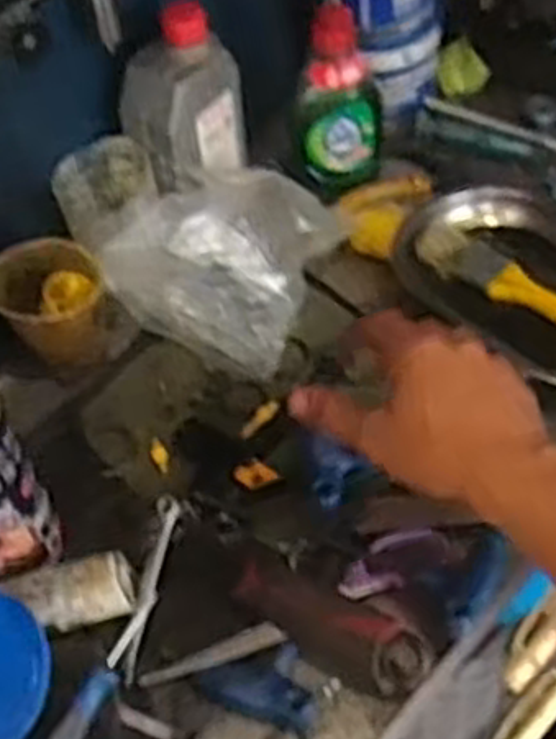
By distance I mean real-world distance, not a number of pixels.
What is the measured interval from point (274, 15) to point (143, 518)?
0.42 m

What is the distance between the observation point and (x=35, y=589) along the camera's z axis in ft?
2.21

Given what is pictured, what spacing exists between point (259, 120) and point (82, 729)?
1.706 ft

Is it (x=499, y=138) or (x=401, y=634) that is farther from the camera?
(x=499, y=138)

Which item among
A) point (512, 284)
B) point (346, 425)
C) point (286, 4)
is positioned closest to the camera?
point (346, 425)

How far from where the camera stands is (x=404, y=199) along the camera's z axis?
0.90 meters

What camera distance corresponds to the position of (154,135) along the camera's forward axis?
0.82 m

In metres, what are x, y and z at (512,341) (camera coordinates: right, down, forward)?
(0.166, -0.019, 0.790)

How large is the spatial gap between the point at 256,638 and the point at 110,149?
0.39 metres

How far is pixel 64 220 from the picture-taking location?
0.84 meters

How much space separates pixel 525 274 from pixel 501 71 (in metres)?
0.25

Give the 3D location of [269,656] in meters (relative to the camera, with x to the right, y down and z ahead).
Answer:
(-0.005, 0.171, 0.653)

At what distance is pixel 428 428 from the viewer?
1.850 ft

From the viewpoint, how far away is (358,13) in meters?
0.89

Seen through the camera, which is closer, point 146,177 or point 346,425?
point 346,425

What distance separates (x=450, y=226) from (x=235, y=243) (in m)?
0.16

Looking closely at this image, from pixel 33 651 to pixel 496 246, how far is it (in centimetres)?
44.9

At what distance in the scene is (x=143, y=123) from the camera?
0.82 metres

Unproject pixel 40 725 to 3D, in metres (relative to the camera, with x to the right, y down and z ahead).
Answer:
(-0.138, 0.206, 0.633)

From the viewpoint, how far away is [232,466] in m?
0.74

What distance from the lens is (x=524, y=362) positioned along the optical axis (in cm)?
75.8

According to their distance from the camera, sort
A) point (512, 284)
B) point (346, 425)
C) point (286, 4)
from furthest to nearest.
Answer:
1. point (286, 4)
2. point (512, 284)
3. point (346, 425)
